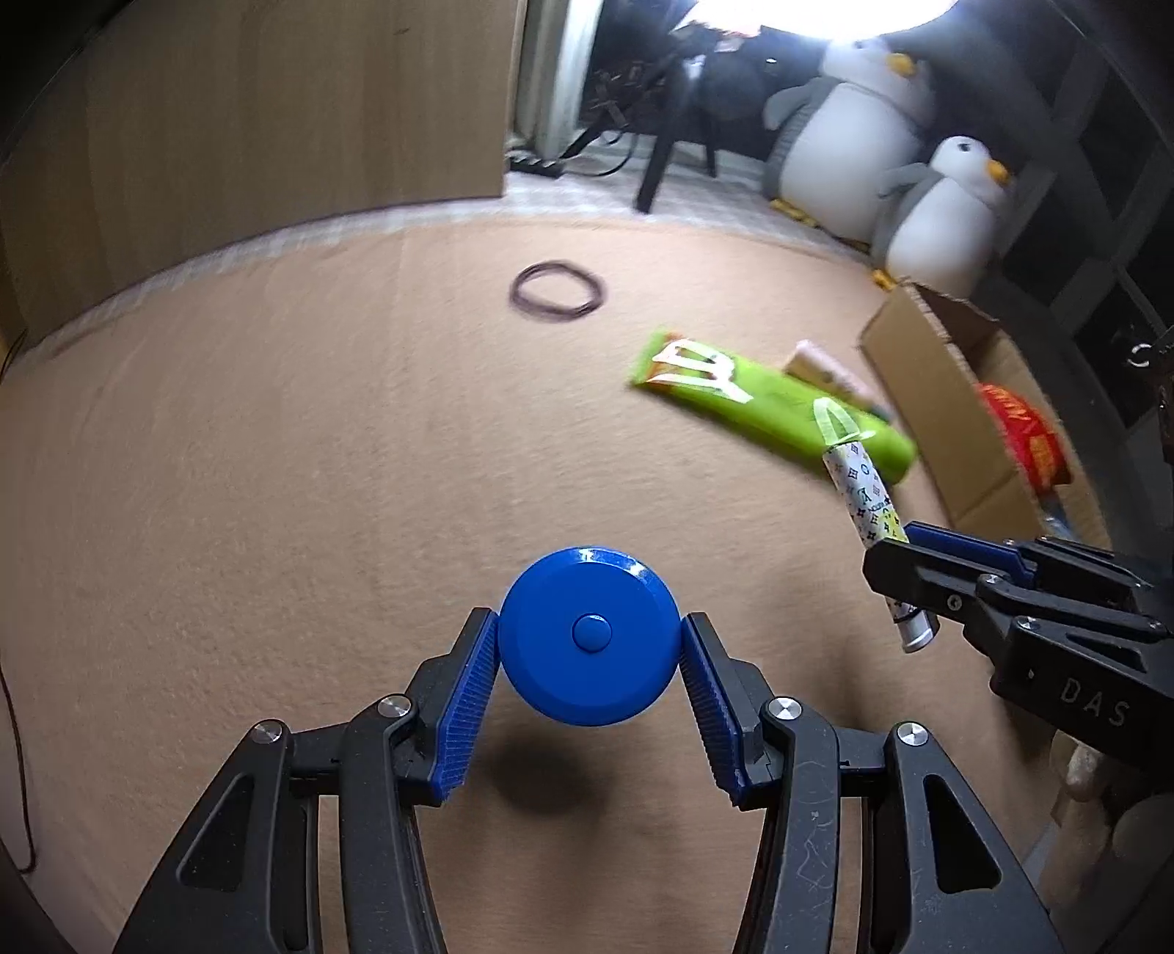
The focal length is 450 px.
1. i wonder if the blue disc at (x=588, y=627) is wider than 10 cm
no
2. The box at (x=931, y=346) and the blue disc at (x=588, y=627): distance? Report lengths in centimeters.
~26.6 cm
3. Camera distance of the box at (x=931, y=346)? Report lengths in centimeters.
~20.8 cm
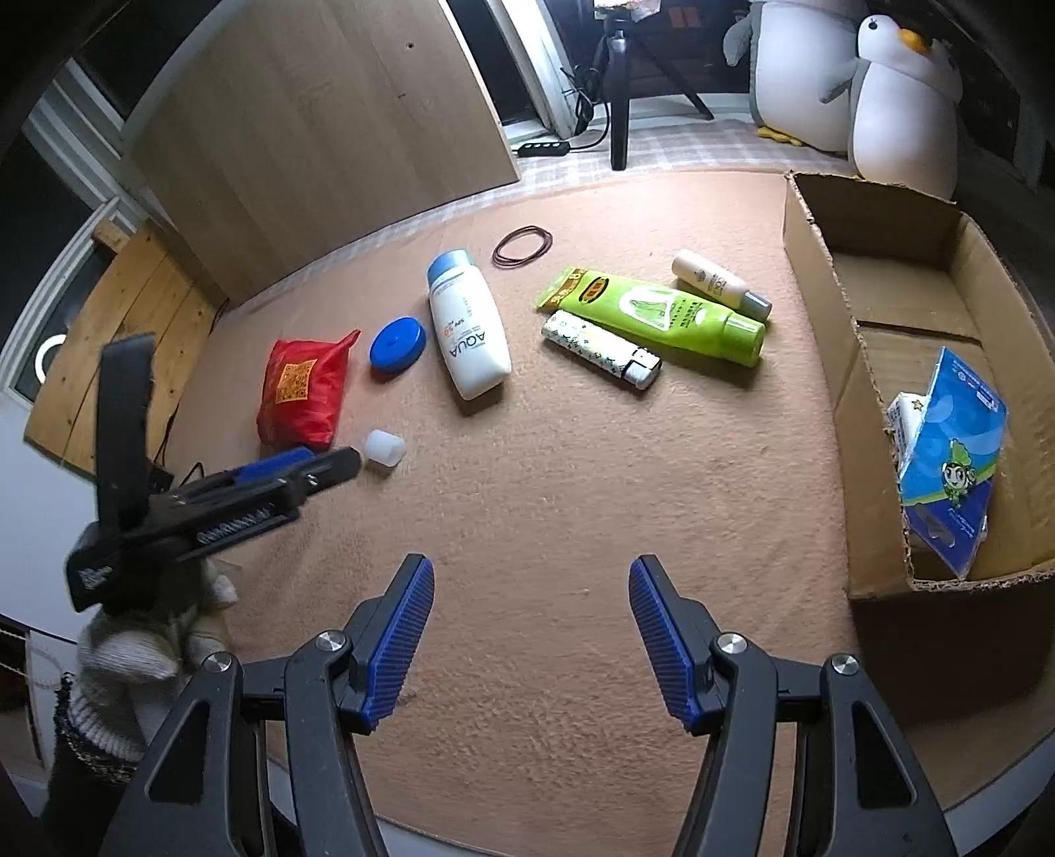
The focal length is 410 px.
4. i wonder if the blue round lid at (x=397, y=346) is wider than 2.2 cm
yes
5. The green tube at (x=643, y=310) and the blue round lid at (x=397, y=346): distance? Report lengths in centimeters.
~18.9 cm
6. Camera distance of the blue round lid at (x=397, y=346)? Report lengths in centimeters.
~30.4 cm
